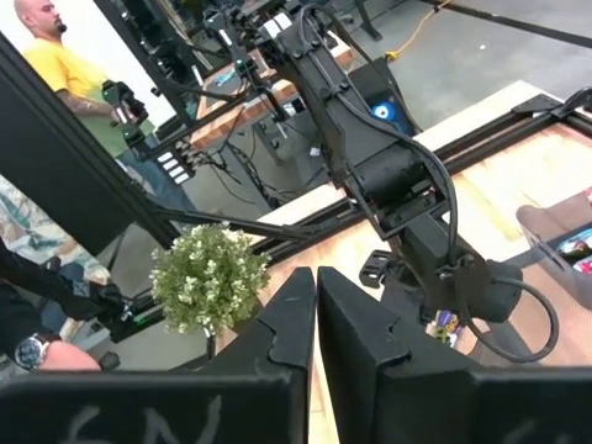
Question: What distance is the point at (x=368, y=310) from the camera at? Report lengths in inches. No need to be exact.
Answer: 3 in

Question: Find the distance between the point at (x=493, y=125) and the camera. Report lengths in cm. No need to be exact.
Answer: 77 cm

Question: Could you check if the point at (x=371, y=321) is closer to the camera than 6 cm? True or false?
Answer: false

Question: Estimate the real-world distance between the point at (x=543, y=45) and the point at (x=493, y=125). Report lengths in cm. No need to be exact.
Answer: 224 cm

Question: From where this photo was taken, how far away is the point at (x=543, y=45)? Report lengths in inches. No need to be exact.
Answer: 98 in

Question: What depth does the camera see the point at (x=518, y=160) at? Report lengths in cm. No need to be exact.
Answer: 70 cm

